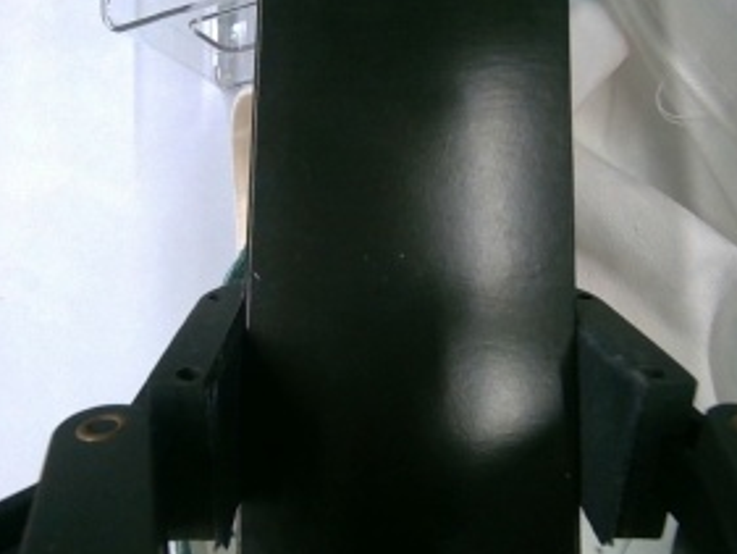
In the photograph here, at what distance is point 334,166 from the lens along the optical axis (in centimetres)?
9.0

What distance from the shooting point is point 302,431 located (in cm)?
8.4

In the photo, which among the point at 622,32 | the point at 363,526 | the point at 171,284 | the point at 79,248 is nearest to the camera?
the point at 363,526

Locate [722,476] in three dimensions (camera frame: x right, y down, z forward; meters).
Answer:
(0.038, 0.021, 0.062)

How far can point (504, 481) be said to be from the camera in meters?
0.083

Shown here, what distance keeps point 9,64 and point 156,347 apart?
23.0 centimetres

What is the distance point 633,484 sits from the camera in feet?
0.245

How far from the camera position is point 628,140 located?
8.47 inches

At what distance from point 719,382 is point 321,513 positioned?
6.28 inches

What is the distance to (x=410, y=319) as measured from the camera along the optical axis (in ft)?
0.284

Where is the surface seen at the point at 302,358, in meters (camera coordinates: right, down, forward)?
(-0.010, 0.012, 0.086)

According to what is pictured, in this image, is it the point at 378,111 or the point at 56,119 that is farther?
the point at 56,119

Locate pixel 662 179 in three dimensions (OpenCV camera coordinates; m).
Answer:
(0.103, -0.034, 0.206)

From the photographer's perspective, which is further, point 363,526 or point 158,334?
point 158,334

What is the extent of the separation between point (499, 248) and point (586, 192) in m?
0.123

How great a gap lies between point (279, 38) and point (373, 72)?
17 millimetres

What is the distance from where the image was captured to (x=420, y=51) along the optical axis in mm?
91

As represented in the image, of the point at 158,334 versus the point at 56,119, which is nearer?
the point at 158,334

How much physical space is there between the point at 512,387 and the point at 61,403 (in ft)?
1.091

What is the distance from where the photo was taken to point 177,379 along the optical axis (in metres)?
0.070

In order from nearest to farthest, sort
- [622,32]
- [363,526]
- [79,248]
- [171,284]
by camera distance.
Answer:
[363,526], [622,32], [171,284], [79,248]

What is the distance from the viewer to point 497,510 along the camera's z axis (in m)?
0.082

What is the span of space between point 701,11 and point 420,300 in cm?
15.0
